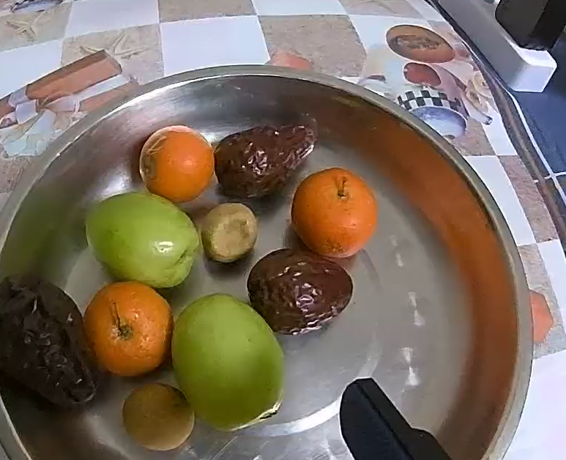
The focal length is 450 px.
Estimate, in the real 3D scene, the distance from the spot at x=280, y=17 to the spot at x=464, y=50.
approx. 0.140 m

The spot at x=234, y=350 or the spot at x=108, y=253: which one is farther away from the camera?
the spot at x=108, y=253

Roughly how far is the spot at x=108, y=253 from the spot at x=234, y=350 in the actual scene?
approx. 0.068 m

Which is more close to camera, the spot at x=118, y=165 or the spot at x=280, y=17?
the spot at x=118, y=165

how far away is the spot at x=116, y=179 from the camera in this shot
approx. 0.211 m

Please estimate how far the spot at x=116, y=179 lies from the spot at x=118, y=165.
approx. 0.007 m

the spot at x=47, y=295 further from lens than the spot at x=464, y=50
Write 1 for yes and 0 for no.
0

